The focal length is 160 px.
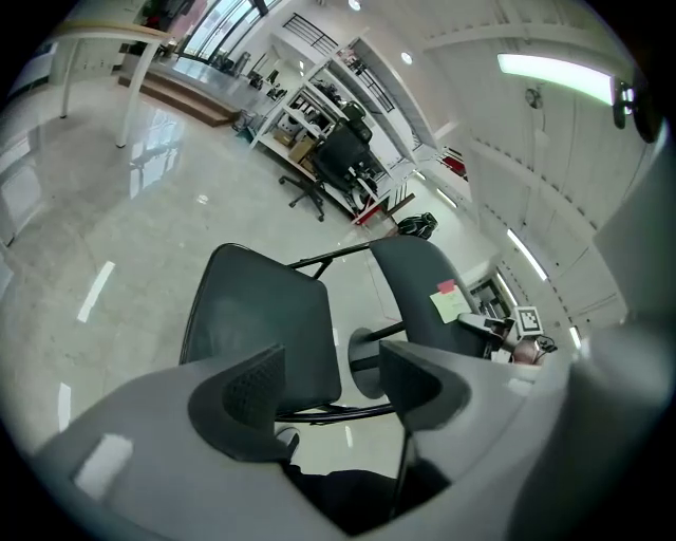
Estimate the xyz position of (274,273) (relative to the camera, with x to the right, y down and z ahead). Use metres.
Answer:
(-0.165, 0.014, 0.436)

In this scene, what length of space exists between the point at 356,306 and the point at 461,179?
534.6cm

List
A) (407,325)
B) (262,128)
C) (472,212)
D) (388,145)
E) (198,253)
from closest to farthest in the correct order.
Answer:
(407,325), (198,253), (262,128), (388,145), (472,212)

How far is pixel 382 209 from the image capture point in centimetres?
552.9

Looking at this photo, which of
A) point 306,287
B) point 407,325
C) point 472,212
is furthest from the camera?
point 472,212

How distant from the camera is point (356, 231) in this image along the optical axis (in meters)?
2.625

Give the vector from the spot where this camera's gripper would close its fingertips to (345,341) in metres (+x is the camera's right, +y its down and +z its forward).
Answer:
(0.091, 0.480, 0.980)

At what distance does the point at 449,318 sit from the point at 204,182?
147.1 cm

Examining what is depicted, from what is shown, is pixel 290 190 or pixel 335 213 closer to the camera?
pixel 290 190

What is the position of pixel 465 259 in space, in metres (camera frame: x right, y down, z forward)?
(4.102, -0.271, 4.087)

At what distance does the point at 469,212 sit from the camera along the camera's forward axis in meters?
4.180

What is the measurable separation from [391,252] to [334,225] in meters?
1.724

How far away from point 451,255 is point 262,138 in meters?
5.619

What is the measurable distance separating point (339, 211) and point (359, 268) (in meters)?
1.144

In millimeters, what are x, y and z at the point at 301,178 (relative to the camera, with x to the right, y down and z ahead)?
(-450, -1329, 2145)

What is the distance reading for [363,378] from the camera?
39.29 inches

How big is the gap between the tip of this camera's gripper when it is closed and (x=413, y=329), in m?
0.288

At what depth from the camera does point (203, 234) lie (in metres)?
0.718

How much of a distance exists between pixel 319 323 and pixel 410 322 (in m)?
0.261

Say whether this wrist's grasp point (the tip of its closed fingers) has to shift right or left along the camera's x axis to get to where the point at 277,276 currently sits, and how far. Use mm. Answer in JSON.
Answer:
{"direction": "left", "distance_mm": 164}

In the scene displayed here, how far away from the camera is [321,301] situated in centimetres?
52.4

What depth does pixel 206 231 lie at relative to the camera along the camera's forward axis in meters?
0.739

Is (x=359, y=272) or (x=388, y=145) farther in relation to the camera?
(x=388, y=145)

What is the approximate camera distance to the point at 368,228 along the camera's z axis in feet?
11.013

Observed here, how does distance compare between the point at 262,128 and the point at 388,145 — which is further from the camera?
the point at 388,145

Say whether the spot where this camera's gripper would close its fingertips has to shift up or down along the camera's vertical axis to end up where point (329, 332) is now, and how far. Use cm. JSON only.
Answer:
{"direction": "down", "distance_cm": 15.0}

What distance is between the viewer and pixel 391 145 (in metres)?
2.272
